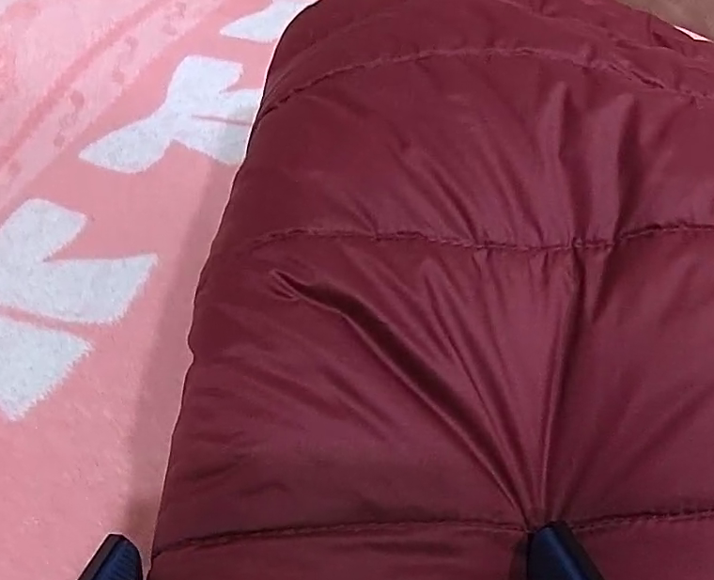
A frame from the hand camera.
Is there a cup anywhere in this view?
No, there isn't one

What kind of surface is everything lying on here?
It is lying on a soft pink fabric with a pale white pattern.

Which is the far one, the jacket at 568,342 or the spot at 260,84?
the spot at 260,84

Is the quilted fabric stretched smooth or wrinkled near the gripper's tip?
Wrinkled, with creases fanning out

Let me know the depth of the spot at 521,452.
10.0 centimeters

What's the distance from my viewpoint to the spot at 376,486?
9.3 centimeters

